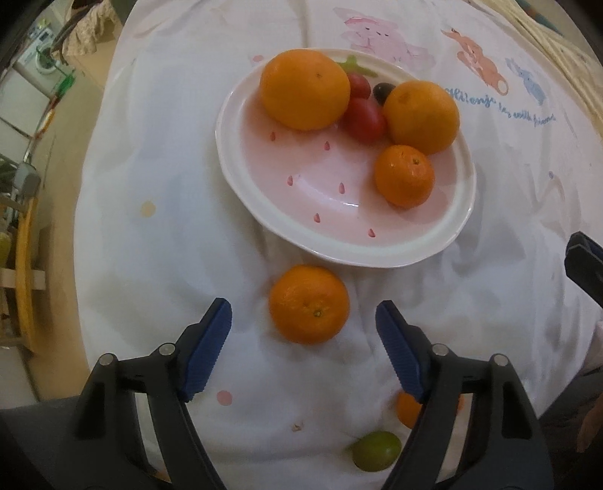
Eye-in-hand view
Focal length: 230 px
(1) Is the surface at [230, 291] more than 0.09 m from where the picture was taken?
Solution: yep
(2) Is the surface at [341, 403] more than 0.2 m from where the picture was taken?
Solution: nope
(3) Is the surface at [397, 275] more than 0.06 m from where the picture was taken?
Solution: yep
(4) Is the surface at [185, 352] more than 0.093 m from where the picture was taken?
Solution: nope
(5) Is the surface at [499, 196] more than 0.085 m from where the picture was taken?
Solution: yep
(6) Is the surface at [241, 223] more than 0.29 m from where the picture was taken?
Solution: nope
